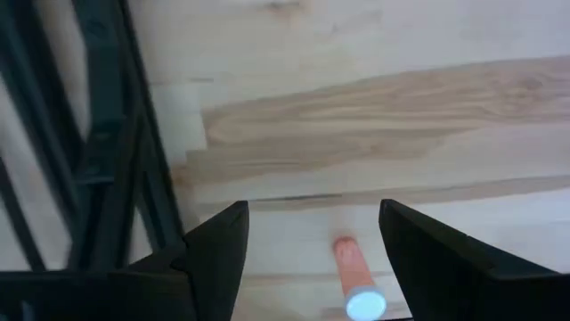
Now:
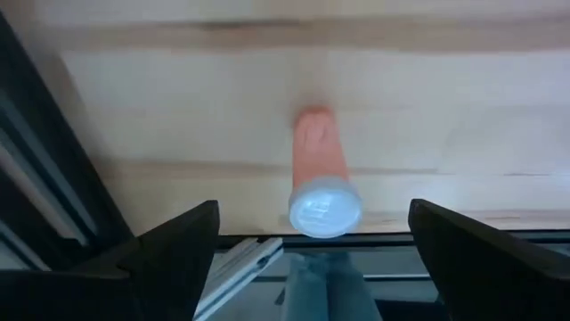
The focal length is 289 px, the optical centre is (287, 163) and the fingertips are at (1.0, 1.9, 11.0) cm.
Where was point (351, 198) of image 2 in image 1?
[378, 296]
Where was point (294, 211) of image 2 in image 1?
[348, 309]
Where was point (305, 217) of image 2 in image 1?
[355, 311]
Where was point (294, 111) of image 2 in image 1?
[332, 240]
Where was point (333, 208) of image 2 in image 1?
[369, 303]
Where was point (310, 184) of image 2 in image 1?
[354, 290]
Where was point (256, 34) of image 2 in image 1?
[311, 201]
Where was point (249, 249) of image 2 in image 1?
out of view
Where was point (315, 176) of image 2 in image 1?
[357, 285]
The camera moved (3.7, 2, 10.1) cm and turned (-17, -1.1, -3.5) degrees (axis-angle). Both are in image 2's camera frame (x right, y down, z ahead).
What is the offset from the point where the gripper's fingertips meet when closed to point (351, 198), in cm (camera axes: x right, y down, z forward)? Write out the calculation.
Same point in image 1: (378, 296)
Lens distortion: small, but the shift is too small to rely on once the turn is undone
Depth ≈ 10.1 cm
Right of the camera = (x − centre x) × depth ÷ focal length = (351 − 287) × 10.1 ÷ 289 = 2.2 cm
Down from the camera = (y − centre y) × depth ÷ focal length = (198 − 163) × 10.1 ÷ 289 = 1.2 cm
Offset = (right, down, depth) − fingertips = (2.2, 1.2, 10.1) − (1.0, 1.9, 11.0) = (1.2, -0.7, -0.9) cm
Between the fingers? yes
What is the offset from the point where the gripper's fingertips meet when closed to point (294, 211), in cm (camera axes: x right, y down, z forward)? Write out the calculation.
Same point in image 1: (348, 309)
Lens distortion: small
Corrected for the turn = (348, 309) rotated by (17, 1.1, 3.5) degrees = (342, 216)
Shift in x = 342 − 294 = 48 px
Pixels from centre = 342 − 287 = 55 px
Depth = (focal length × move right − pixels from centre × move ahead) ÷ shift = (289 × 3.7 − 55 × 10.1) ÷ 48 = (1069.3 − 555.5) ÷ 48 = 513.8 ÷ 48 = 10.7 cm
Right of the camera = (x − centre x) × depth ÷ focal length = (294 − 287) × 10.7 ÷ 289 = 0.3 cm
Down from the camera = (y − centre y) × depth ÷ focal length = (211 − 163) × 10.7 ÷ 289 = 1.8 cm
Offset = (right, down, depth) − fingertips = (0.3, 1.8, 10.7) − (1.0, 1.9, 11.0) = (-0.7, -0.1, -0.3) cm
Between the fingers? yes
